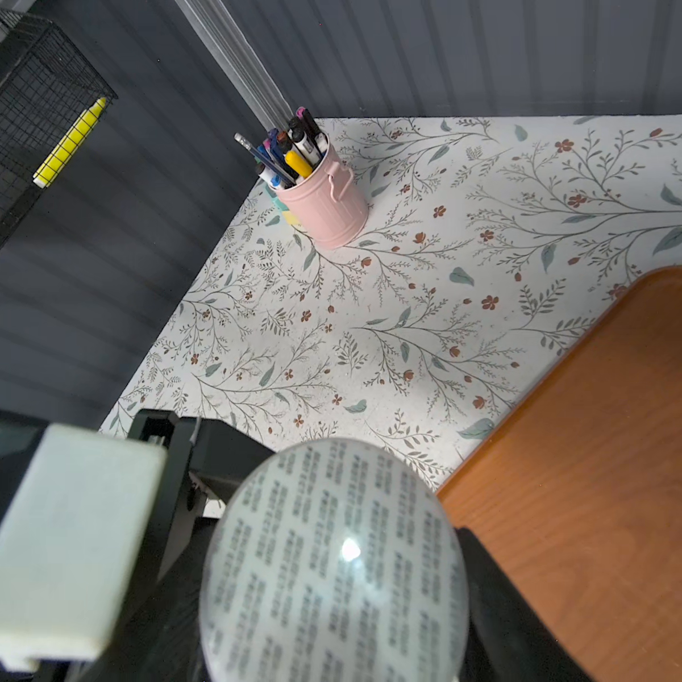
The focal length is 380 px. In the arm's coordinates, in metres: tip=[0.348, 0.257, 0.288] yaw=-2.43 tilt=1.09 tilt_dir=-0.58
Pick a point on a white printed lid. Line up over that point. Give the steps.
White printed lid: at (335, 581)
Spot straight below the gripper: (341, 552)
Error right in the picture: about 0.014 m
Error up in the picture: about -0.005 m
Picture right, in the arm's axes = (cos(yaw), sin(yaw)) = (cos(-2.43), sin(-2.43)) = (-0.757, -0.653)
Picture up, in the arm's axes = (-sin(yaw), cos(yaw)) = (0.653, -0.757)
Move = error right * picture right + error up * picture up = 0.014 * (-0.757, -0.653) + (-0.005) * (0.653, -0.757) = (-0.014, -0.005) m
Target = tip + move = (0.348, 0.257) + (-0.014, -0.005) = (0.334, 0.252) m
Distance to move = sqrt((-0.014)^2 + (-0.005)^2) = 0.015 m
Already lined up (within 0.02 m)? 0.015 < 0.02, so yes
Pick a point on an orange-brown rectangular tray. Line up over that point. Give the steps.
Orange-brown rectangular tray: at (680, 498)
Spot straight below the gripper: (341, 552)
Error right in the picture: about 0.125 m
Error up in the picture: about 0.044 m
Picture right, in the arm's axes = (cos(yaw), sin(yaw)) = (cos(-2.43), sin(-2.43)) = (-0.757, -0.653)
Picture up, in the arm's axes = (-sin(yaw), cos(yaw)) = (0.653, -0.757)
Move = error right * picture right + error up * picture up = 0.125 * (-0.757, -0.653) + 0.044 * (0.653, -0.757) = (-0.066, -0.115) m
Target = tip + move = (0.348, 0.257) + (-0.066, -0.115) = (0.282, 0.142) m
Distance to move = sqrt((-0.066)^2 + (-0.115)^2) = 0.133 m
Already lined up (within 0.02 m)? 0.133 >= 0.02, so no
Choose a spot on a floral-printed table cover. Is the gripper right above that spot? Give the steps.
Floral-printed table cover: at (388, 339)
Spot straight below the gripper: (341, 552)
Error right in the picture: about -0.081 m (measured parallel to the ground, though from here the point appears right of the landing spot)
Error up in the picture: about 0.223 m
Picture right, in the arm's axes = (cos(yaw), sin(yaw)) = (cos(-2.43), sin(-2.43)) = (-0.757, -0.653)
Picture up, in the arm's axes = (-sin(yaw), cos(yaw)) = (0.653, -0.757)
Move = error right * picture right + error up * picture up = -0.081 * (-0.757, -0.653) + 0.223 * (0.653, -0.757) = (0.207, -0.116) m
Target = tip + move = (0.348, 0.257) + (0.207, -0.116) = (0.555, 0.141) m
Distance to move = sqrt(0.207^2 + (-0.116)^2) = 0.237 m
Lined up (within 0.02 m)? 0.237 >= 0.02, so no
